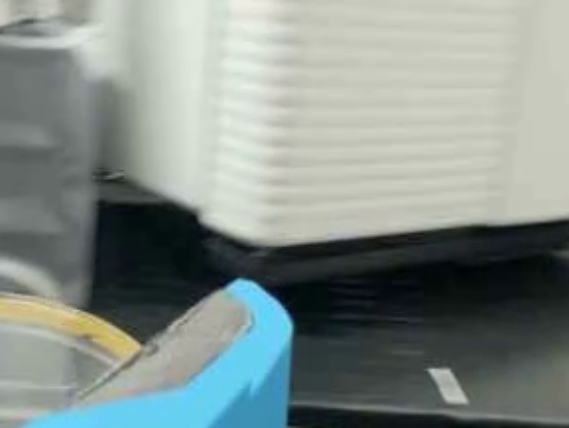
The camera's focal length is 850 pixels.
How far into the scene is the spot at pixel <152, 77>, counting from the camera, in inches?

Looks like 15.1in.

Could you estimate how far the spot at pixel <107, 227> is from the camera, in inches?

Its depth is about 18.6in.

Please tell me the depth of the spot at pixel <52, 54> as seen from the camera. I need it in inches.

I'd estimate 12.8in.

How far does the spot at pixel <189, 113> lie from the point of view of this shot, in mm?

The spot at pixel <189, 113> sits about 360mm away.

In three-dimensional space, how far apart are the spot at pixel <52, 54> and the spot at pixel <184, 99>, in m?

Approximately 0.062m.

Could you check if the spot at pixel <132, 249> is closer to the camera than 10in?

No.

